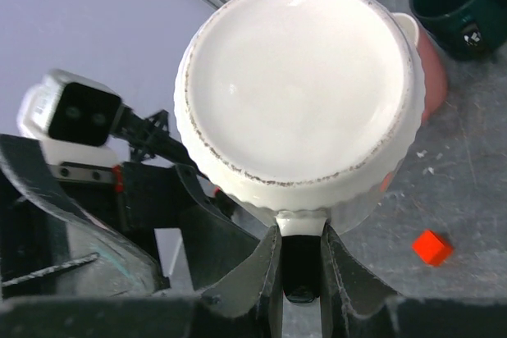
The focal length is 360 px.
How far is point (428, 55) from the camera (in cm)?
35.3
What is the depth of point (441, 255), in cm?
34.8
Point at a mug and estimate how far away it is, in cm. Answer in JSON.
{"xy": [299, 93], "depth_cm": 11.2}
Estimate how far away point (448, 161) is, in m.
0.386
